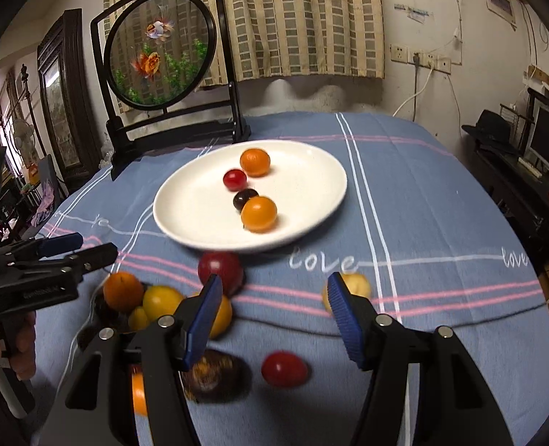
Query: checking depth order, the point at [336, 150] or the point at [391, 299] nearer the camera?
Result: The point at [391, 299].
Query: Can you tell me whether the point at [429, 152] or the point at [323, 328] is closer to the camera?
Result: The point at [323, 328].
Query: the depth at the point at [196, 153] in centimetres? Say it as you would aloud.
Result: Forty-six centimetres.
